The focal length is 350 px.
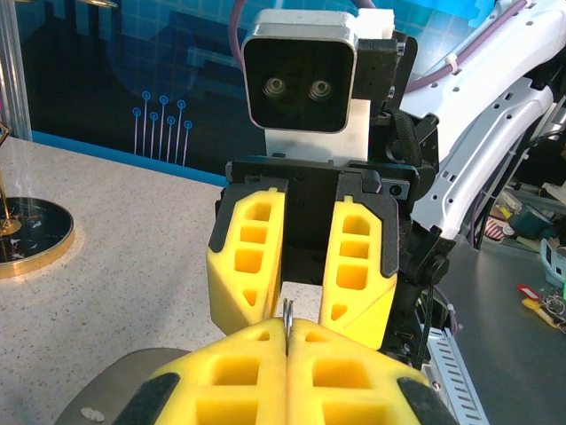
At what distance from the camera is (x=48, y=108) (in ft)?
2.407

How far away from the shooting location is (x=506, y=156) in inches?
26.81

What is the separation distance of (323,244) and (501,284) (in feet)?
2.033

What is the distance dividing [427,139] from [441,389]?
1.016 feet

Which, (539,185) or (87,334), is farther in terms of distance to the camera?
(539,185)

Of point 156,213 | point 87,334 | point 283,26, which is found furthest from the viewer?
point 156,213

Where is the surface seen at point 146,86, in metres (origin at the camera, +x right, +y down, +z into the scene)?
(-0.276, -0.255, 0.696)

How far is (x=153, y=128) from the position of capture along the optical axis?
2.418 feet

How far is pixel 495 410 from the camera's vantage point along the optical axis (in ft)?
1.318

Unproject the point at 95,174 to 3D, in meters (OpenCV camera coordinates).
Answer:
(-0.351, -0.071, 0.642)

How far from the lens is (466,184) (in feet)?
1.317

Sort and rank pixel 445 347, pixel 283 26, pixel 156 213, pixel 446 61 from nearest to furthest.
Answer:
pixel 283 26
pixel 446 61
pixel 445 347
pixel 156 213

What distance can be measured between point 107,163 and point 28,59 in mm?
264

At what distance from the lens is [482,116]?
1.303 ft

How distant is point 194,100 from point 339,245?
0.656 m

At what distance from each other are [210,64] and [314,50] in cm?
61.1

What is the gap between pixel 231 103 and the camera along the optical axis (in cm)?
70.2

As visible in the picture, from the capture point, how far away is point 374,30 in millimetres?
128

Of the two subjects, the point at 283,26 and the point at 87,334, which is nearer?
the point at 283,26

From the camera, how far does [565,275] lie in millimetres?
665

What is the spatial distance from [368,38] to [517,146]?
0.653 meters

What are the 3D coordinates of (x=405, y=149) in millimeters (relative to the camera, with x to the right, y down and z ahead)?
(91, -47, 255)

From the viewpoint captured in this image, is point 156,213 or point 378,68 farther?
point 156,213
